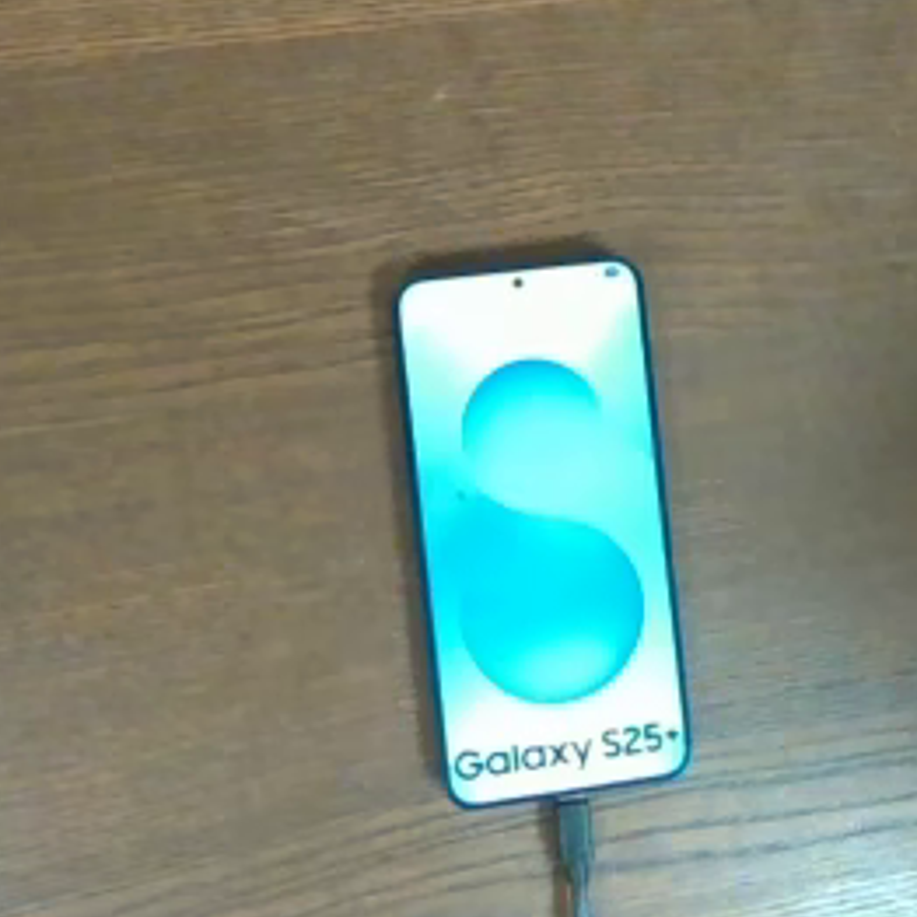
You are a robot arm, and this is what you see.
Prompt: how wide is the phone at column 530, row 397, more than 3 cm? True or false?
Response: True.

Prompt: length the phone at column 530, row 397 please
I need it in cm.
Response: 15.7

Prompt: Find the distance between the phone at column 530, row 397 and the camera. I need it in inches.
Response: 13.3

